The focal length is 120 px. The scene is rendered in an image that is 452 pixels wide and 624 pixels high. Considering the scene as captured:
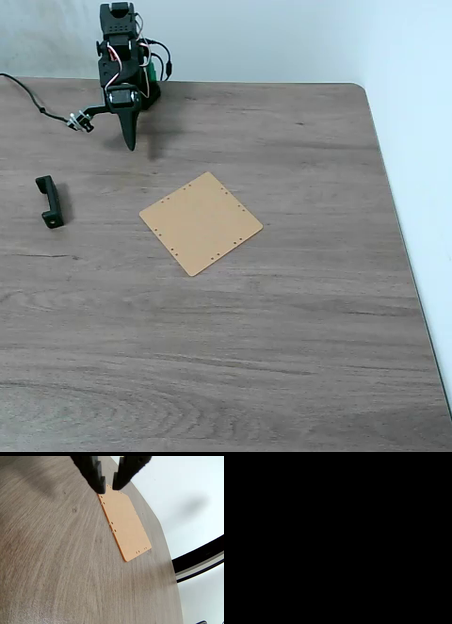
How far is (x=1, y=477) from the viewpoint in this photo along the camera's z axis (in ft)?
0.375
